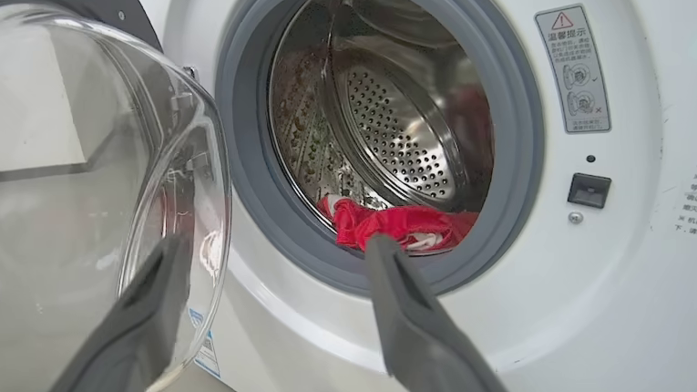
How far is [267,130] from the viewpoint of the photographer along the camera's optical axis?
55.4 cm

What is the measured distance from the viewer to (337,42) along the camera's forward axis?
2.291ft

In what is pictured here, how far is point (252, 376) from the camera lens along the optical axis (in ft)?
2.12

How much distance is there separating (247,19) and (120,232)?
247mm

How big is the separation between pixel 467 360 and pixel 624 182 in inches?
11.95

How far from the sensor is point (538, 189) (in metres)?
0.36

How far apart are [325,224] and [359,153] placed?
0.22 metres

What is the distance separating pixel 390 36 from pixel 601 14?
419 mm

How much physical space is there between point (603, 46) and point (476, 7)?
8.1 cm

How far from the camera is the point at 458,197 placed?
2.533 ft

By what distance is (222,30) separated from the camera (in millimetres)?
448

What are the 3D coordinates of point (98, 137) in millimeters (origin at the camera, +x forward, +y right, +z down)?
(275, -168, -39)

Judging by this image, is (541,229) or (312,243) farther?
(312,243)

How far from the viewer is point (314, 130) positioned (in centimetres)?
71.0

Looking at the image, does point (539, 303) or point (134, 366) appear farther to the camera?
point (539, 303)

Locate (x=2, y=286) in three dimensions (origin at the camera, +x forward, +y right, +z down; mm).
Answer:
(213, -188, 51)

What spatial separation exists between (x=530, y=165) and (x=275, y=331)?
368mm

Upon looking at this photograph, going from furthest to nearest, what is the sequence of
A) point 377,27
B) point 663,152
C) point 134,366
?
point 377,27, point 663,152, point 134,366

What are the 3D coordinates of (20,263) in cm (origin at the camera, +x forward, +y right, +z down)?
(22.3, -18.5, 4.0)

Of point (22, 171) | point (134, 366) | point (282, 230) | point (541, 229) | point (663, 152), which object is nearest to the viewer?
point (134, 366)

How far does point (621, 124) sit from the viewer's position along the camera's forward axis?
31.7 centimetres

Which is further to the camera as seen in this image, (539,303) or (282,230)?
(282,230)

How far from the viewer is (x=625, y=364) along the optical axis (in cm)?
35.9
